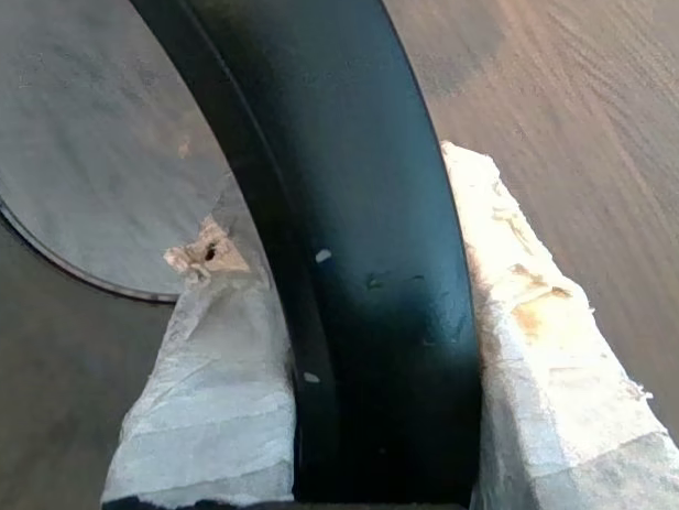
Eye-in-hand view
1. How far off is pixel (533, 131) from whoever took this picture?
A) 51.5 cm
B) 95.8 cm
A
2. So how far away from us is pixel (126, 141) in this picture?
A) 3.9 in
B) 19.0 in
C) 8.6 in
B
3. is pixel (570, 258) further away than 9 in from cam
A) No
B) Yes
B
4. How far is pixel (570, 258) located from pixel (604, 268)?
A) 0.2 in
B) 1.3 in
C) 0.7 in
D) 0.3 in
B
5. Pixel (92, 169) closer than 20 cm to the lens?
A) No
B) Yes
A
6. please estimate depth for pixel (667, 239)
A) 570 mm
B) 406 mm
A
